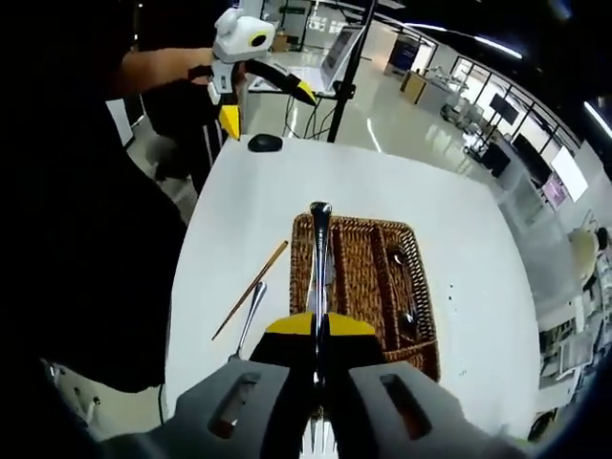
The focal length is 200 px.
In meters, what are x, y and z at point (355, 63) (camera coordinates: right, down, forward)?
(0.138, -0.580, 0.555)

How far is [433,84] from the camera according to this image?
10.845 feet

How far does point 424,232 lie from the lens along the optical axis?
48.1cm

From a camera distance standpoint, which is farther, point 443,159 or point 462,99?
point 462,99

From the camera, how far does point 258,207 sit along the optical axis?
1.407ft

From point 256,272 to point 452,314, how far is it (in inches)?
17.66

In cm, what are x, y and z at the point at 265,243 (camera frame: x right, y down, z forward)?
(-10.1, 4.0, 38.4)

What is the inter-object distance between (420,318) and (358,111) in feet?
10.586

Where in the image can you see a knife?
(330,273)

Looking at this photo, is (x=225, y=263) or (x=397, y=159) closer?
(x=225, y=263)

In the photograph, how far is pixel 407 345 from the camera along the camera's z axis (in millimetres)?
295

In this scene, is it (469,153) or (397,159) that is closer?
(397,159)

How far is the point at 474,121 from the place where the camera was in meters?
3.697

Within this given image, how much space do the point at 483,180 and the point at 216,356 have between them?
13.781 ft

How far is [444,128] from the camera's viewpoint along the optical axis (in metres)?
3.598

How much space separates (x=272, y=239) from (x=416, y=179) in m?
0.505

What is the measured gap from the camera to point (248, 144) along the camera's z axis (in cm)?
52.9

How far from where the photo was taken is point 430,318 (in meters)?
0.303
